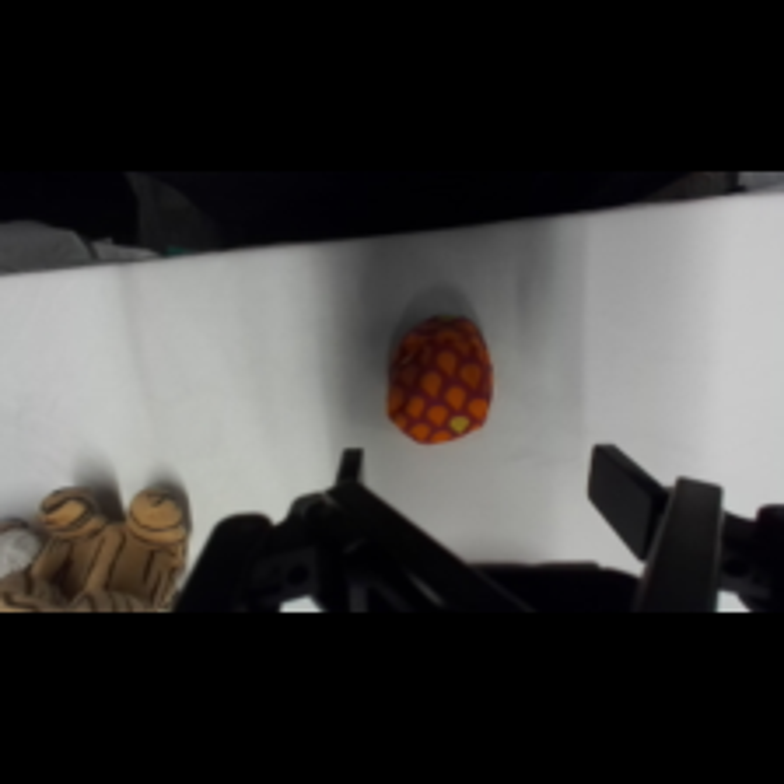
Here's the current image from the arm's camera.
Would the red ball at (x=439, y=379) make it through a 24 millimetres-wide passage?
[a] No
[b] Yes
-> a
